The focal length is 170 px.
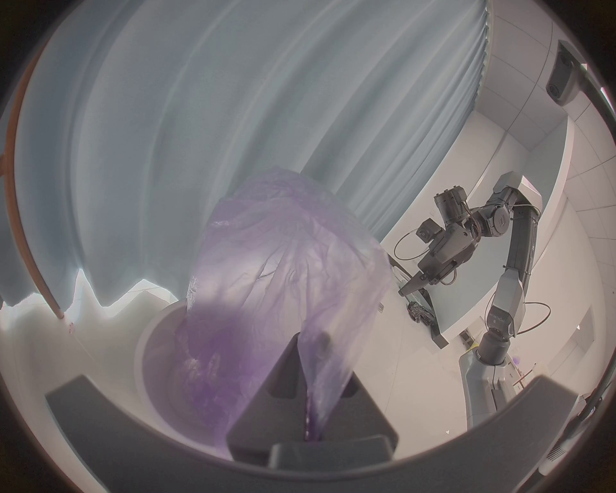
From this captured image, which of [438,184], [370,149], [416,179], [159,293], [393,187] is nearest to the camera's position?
[159,293]

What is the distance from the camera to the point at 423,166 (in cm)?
116.3

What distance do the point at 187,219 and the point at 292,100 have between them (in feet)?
1.008

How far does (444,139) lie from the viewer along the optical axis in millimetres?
1123

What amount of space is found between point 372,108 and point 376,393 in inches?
39.69

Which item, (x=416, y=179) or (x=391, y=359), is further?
(x=416, y=179)

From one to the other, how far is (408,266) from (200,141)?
251.6cm

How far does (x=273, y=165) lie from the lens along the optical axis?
13.09 inches

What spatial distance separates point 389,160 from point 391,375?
1.014 metres

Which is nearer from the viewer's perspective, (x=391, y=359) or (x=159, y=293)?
(x=159, y=293)

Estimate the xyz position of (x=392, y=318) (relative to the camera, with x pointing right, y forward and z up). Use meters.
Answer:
(0.583, 1.025, -0.496)

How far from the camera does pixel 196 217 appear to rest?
0.781 ft

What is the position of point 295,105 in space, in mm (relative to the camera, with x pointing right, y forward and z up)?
(-25, 276, 290)

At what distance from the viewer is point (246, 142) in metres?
0.302

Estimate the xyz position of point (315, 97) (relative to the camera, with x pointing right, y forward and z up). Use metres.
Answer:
(0.015, 0.270, 0.308)

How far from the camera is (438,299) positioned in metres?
1.598

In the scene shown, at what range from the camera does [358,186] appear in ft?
2.127

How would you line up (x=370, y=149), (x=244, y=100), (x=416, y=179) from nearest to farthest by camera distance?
(x=244, y=100) → (x=370, y=149) → (x=416, y=179)

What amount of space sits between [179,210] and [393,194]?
49.82 inches

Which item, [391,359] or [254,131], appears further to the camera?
[391,359]

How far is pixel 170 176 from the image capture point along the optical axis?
20.3 centimetres

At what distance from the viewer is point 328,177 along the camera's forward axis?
494 mm

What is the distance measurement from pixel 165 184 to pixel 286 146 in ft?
0.790
